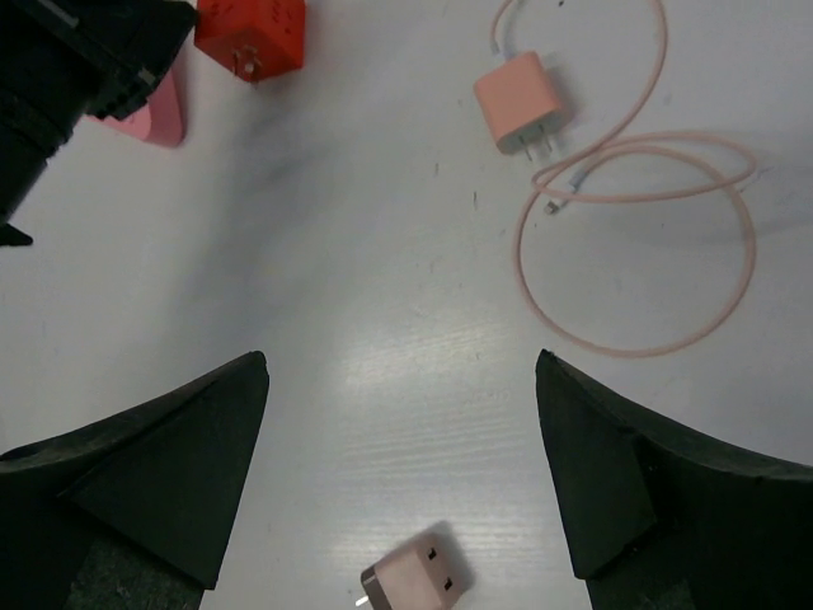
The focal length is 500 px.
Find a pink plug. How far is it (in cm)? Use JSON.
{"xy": [518, 104], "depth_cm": 28.7}
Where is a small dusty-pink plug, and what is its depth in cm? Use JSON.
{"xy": [413, 585], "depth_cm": 27.9}
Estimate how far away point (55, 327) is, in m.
0.493
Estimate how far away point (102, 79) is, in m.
0.298
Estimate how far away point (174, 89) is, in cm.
44.2
